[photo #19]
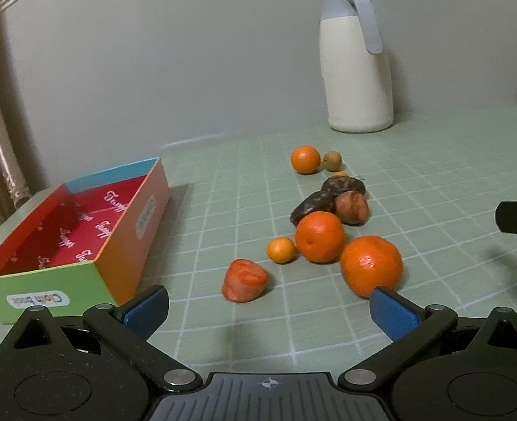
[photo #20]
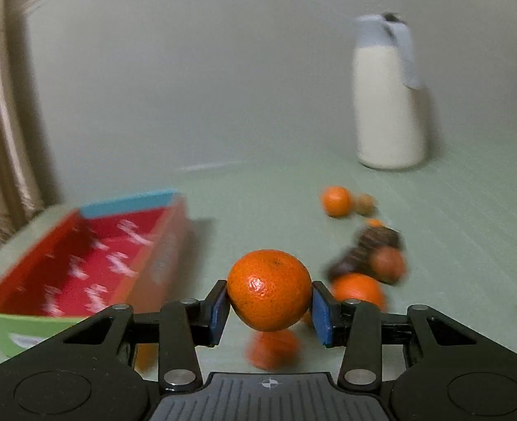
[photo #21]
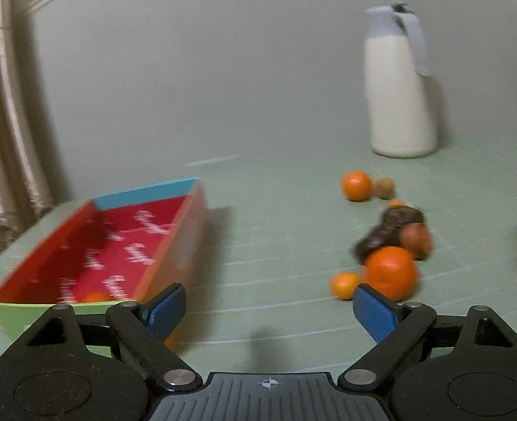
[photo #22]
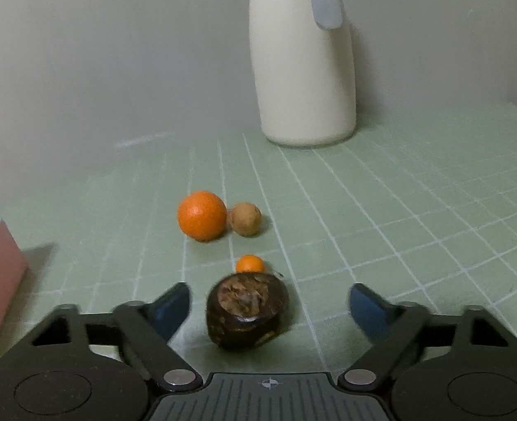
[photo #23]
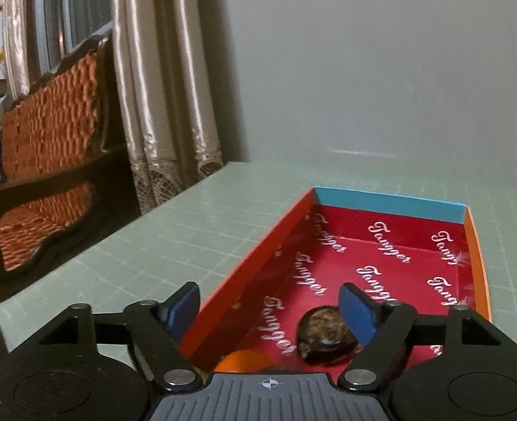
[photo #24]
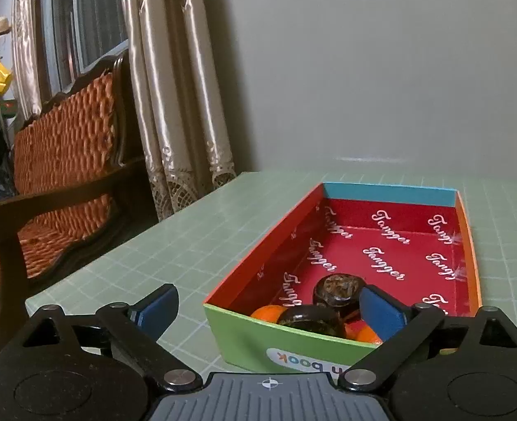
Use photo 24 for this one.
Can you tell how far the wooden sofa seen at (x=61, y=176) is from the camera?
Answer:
Approximately 41 in.
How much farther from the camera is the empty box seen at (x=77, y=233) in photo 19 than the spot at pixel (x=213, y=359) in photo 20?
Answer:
7 in.
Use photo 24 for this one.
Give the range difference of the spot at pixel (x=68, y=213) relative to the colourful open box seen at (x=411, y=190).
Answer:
Approximately 27 in.
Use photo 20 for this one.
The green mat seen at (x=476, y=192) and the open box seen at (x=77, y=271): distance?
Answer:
Approximately 22 in.
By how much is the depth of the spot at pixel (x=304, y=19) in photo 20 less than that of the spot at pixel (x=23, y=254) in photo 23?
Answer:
6 in.
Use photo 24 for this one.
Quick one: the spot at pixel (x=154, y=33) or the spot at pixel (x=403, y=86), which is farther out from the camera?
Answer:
The spot at pixel (x=154, y=33).
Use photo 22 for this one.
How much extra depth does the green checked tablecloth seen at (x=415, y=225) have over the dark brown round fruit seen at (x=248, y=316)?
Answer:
Approximately 3 in.
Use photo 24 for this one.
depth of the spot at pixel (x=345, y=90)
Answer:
Approximately 23 in.
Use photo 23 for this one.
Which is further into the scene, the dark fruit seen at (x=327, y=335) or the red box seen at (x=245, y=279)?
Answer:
The red box.
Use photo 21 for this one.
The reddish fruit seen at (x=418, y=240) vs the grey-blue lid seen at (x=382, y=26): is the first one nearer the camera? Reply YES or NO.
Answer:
YES.
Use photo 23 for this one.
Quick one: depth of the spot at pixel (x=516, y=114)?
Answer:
Approximately 15 in.
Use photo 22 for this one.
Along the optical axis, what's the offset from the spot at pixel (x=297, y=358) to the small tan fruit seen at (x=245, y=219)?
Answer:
Approximately 3 in.
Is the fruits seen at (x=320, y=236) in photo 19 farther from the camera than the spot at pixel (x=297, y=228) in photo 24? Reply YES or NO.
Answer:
NO.
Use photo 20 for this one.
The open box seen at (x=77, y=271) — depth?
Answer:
Approximately 14 in.
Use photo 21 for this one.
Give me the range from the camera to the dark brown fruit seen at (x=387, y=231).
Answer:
Approximately 9 in.
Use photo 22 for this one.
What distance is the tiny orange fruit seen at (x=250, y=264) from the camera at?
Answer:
Approximately 8 in.
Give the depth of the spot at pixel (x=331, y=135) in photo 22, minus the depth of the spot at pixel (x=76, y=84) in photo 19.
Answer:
-9 in.
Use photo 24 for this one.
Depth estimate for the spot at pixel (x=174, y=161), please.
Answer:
Approximately 27 in.
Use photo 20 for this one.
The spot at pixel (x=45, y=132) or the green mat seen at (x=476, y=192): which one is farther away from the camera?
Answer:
The spot at pixel (x=45, y=132).
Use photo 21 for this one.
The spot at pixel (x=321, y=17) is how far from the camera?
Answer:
Approximately 21 in.
